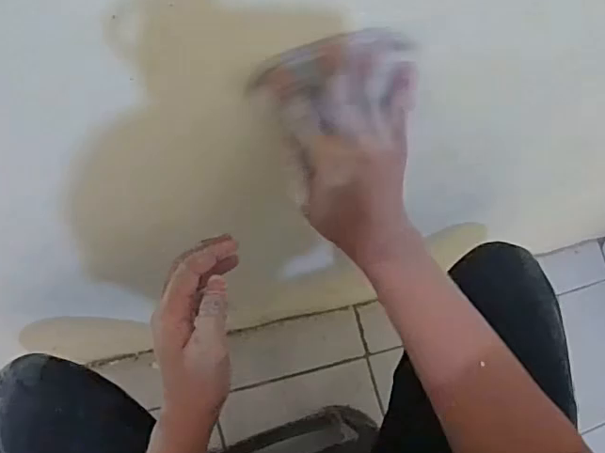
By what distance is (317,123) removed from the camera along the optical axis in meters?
0.39

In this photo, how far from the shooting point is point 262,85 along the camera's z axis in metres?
0.37

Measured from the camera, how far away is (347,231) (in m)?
0.42

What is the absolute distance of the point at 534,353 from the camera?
579 millimetres

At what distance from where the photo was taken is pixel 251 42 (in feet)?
1.05

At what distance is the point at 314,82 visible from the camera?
1.206ft

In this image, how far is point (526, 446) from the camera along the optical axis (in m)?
0.38
